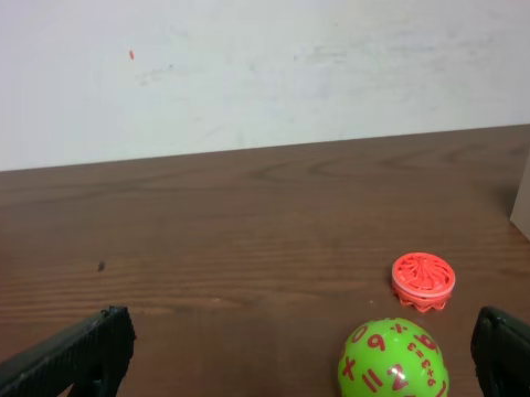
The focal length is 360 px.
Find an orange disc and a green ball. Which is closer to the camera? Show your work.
Orange disc: pixel (422, 274), depth ≈ 30.5 cm
Green ball: pixel (390, 364), depth ≈ 19.7 cm
Comparison: 19.7 < 30.5
Answer: green ball
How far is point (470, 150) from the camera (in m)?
0.546
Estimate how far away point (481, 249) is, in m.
0.359
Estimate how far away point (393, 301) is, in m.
0.311
